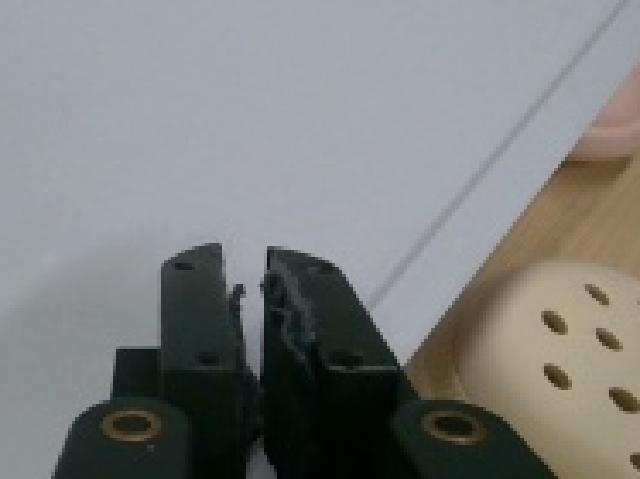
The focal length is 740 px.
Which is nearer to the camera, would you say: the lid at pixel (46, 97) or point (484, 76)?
the lid at pixel (46, 97)
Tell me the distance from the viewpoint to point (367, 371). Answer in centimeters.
around 7.8 cm
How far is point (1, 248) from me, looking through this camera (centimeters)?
around 9.2 cm
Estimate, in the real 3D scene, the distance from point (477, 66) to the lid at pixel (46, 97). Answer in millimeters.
around 82 mm
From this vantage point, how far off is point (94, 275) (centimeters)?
around 9.4 cm
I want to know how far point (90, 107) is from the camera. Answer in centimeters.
around 12.3 cm
